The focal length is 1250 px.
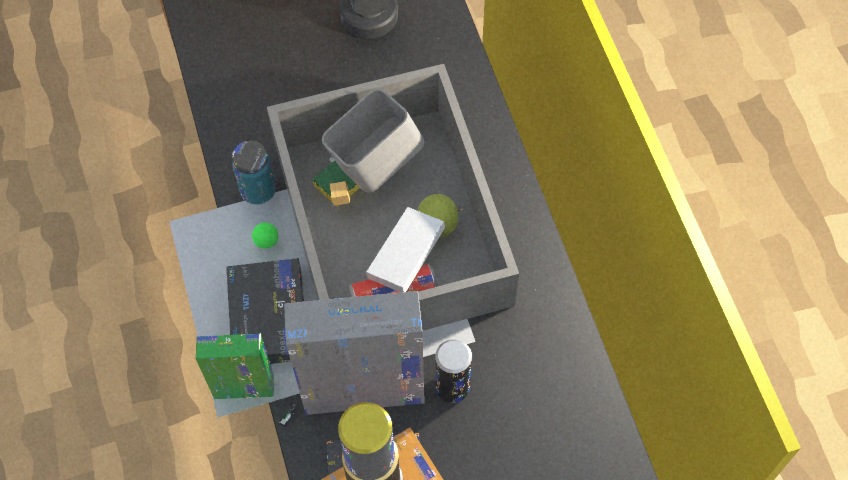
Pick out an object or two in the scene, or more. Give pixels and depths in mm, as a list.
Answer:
- jar (253,172): 1994 mm

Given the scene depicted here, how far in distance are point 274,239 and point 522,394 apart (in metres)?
0.470

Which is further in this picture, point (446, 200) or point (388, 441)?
point (446, 200)

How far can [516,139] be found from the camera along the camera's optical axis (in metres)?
2.142

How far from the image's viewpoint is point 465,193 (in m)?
2.090

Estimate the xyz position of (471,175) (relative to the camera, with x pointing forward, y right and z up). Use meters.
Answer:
(2.003, 0.076, 0.103)

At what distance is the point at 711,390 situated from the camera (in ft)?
6.684

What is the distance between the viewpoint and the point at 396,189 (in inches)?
82.47

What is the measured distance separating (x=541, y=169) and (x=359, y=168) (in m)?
0.871

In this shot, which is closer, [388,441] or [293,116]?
[388,441]

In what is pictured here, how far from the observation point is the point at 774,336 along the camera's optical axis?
2744mm

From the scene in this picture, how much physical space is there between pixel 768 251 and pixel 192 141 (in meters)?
1.365

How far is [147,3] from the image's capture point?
317.4 cm

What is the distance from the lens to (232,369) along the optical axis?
1.824m

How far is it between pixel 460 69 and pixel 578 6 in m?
0.232

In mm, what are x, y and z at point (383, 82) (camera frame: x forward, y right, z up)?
(2052, -66, 258)

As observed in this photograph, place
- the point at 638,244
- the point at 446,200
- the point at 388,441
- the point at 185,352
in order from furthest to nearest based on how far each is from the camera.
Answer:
the point at 185,352
the point at 638,244
the point at 446,200
the point at 388,441

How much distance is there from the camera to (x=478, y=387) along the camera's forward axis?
1938 mm
